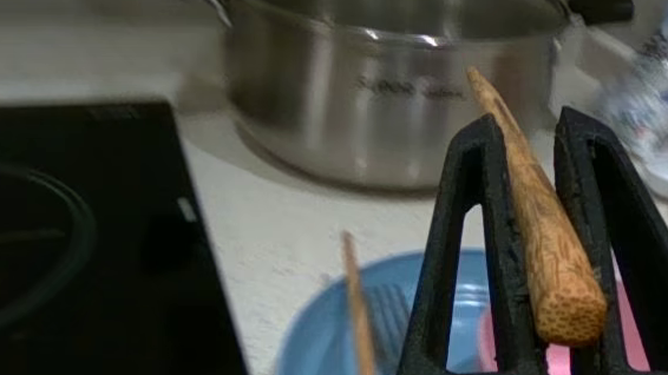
From the camera, how far is point (210,48)?
(a) 1919 mm (b) 401 mm (c) 675 mm (d) 1138 mm
-> (c)
How far do you reckon point (32,350) is from the pot @ (385,73)?
(a) 237 mm (b) 146 mm
-> (a)
how far away is the pot @ (385,73) from the camera in this shot
(a) 1145 mm (b) 470 mm (c) 734 mm
-> (b)
Is point (82,370) more remote from the camera than point (59,205)?
(a) Yes (b) No
-> (b)
I'd like the distance from the camera to point (35,290).
(a) 690 mm (b) 409 mm
-> (b)
Distance from point (210,48) to point (235,208)?
(a) 222 mm (b) 370 mm
-> (a)
